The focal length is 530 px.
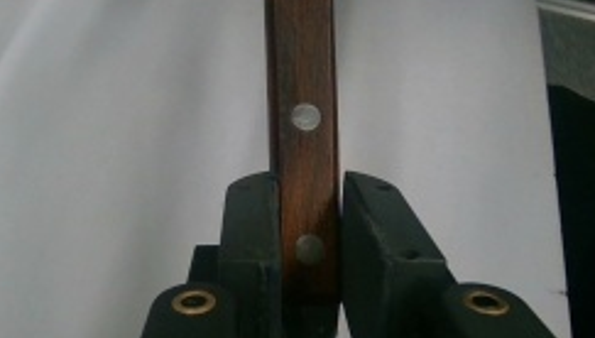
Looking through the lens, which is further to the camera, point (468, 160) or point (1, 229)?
point (468, 160)

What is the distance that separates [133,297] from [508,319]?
0.451 feet

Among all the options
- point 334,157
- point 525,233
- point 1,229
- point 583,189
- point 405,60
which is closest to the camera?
point 334,157

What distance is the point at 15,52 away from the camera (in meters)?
0.213

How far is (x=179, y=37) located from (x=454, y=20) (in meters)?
0.129

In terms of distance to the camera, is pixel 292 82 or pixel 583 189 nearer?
pixel 292 82

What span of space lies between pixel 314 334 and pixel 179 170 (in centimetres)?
12.2

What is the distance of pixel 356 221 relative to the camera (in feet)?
0.277

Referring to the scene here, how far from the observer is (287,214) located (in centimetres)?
9.2

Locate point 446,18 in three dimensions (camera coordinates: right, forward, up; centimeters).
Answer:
(7.0, 26.0, 7.1)

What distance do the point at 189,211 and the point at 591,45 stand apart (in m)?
1.076

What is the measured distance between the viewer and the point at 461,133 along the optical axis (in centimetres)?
22.7

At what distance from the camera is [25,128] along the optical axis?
0.197m

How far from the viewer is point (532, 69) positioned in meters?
0.250

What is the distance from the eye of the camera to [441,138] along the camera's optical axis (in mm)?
224

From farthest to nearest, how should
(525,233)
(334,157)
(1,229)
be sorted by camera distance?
(525,233), (1,229), (334,157)

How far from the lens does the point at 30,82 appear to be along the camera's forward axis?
0.680ft

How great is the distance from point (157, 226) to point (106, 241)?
0.018 m

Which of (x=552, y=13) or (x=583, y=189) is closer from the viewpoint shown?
(x=583, y=189)

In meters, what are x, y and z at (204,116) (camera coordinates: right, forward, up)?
(-0.038, 0.212, 0.021)

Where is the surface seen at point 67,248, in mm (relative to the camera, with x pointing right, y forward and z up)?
(-79, 176, -27)

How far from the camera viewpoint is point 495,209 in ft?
0.691

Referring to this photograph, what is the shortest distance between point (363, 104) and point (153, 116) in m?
0.087
